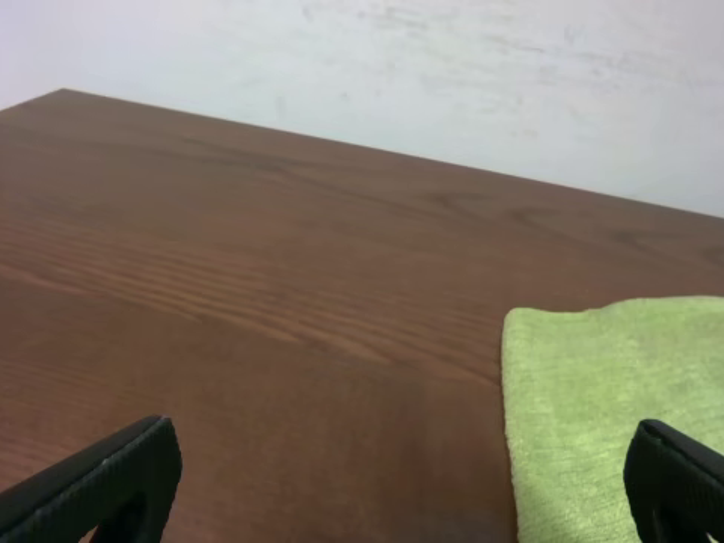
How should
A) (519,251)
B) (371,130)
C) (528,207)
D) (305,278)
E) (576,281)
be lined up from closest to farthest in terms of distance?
(305,278), (576,281), (519,251), (528,207), (371,130)

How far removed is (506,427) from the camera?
0.959ft

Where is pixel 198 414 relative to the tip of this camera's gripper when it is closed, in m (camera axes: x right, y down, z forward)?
(-0.100, 0.048, 0.193)

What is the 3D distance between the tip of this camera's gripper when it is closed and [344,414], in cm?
20.8

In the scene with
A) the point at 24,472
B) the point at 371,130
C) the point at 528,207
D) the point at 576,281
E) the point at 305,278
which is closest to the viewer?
the point at 24,472

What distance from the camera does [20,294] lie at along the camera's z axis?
1.171ft

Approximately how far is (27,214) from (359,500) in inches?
14.85

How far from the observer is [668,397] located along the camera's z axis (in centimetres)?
31.5

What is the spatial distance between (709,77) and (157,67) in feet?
2.20

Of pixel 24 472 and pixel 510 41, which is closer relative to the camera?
pixel 24 472

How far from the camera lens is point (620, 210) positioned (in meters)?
0.55

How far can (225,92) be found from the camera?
661 mm

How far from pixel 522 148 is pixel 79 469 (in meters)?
0.61

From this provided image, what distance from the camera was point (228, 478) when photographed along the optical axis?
25.7 centimetres

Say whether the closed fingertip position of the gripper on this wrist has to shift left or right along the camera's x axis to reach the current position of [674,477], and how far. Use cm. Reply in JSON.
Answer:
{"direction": "right", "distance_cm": 4.5}

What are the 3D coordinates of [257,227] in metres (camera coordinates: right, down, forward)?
(-0.094, -0.041, 0.455)

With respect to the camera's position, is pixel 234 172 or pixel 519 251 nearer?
pixel 519 251

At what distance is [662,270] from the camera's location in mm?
455

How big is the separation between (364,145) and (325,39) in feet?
0.44

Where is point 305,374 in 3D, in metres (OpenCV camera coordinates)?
(-0.036, 0.066, 0.317)

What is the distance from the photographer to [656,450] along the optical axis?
81 millimetres

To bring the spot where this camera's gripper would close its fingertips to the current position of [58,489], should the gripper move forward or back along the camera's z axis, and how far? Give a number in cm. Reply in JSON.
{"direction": "back", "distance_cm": 2.7}

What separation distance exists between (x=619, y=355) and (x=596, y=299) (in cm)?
7.5

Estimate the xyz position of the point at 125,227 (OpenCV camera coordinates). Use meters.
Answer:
(-0.202, -0.038, 0.436)

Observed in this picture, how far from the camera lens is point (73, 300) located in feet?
1.17

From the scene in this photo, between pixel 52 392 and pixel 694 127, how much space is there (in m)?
0.66

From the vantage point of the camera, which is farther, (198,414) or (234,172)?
(234,172)
